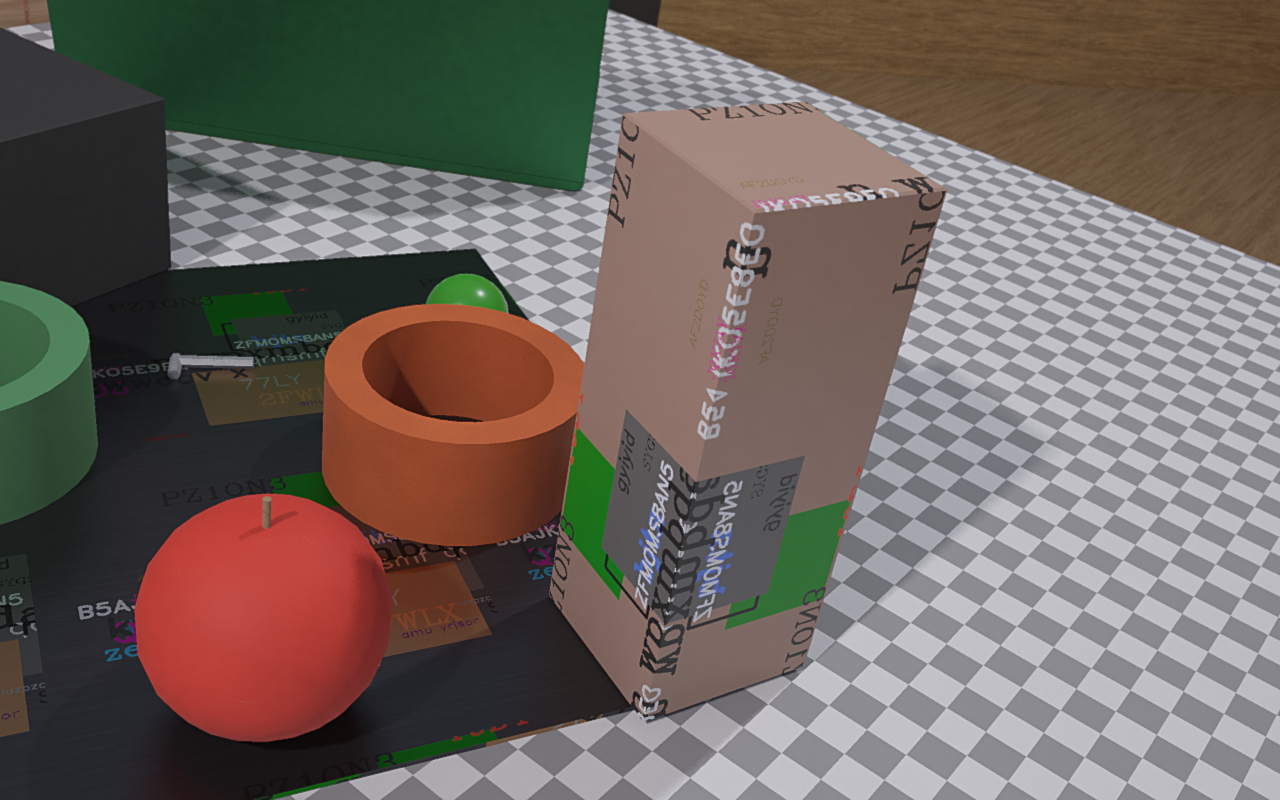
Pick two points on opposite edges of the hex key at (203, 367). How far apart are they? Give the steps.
Actual size ≈ 3.5 cm
Edges: (169, 367), (252, 367)
Size in the image = 252 - 169 = 83 px
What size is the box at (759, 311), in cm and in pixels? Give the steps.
Actual size ≈ 20.3 cm
Edges: (700, 701), (792, 102)
Size in the image = √((792 - 700)² + (701 - 102)²) = 606 px
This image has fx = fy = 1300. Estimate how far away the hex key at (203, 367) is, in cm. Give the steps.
Distance = focal length · actual size / size in the image = 1300 · 3.5 / 83 = 54.8 cm
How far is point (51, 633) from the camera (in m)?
0.432
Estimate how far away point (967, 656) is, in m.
0.496
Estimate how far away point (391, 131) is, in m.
0.782
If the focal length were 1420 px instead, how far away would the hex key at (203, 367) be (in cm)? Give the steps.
Distance = focal length · actual size / size in the image = 1420 · 3.5 / 83 = 59.9 cm
